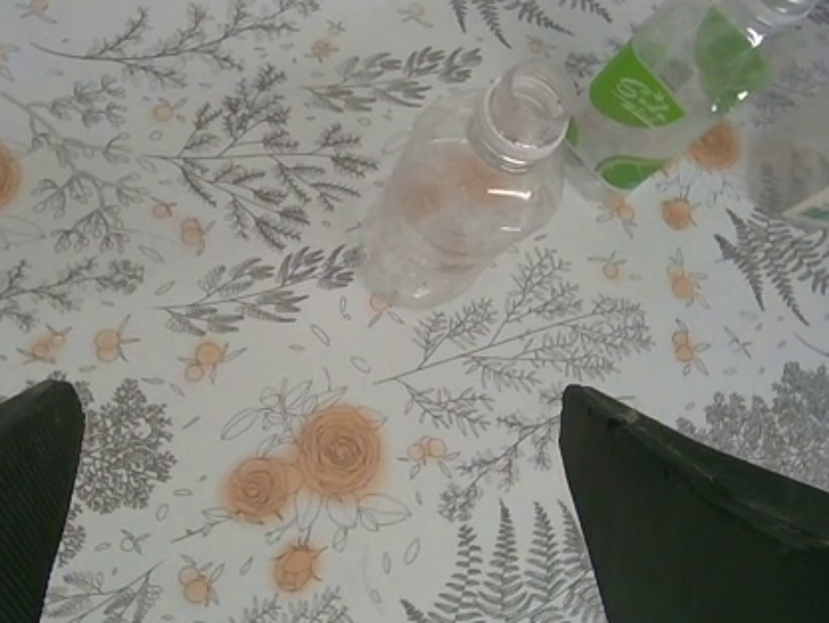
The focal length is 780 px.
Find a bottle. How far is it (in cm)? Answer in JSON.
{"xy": [474, 184], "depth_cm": 28.3}
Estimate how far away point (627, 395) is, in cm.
40.5
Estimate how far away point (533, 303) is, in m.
0.411
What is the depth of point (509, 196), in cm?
28.6
